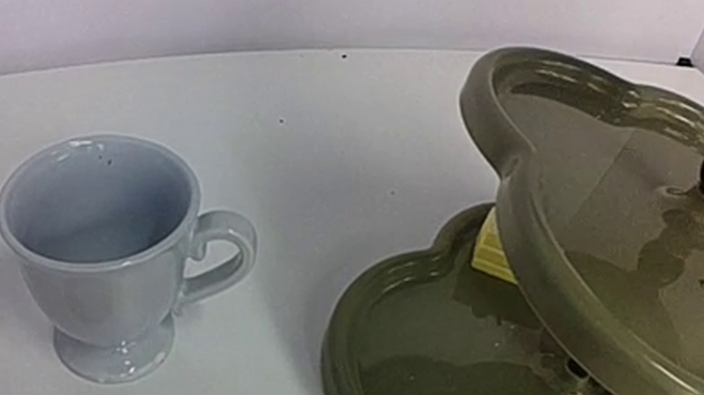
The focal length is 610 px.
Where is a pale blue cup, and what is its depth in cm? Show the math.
Pixel: (102, 220)
Opposite edges: (45, 312), (186, 165)
Size in the image = sqrt((186 - 45)^2 + (312 - 165)^2) = 204 px
Real size ≈ 8.9 cm
Depth = focal length * real size / size in the image = 610 * 8.9 / 204 = 26.6 cm
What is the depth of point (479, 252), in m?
0.370
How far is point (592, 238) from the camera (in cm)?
21.0
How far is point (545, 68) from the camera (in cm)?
28.5
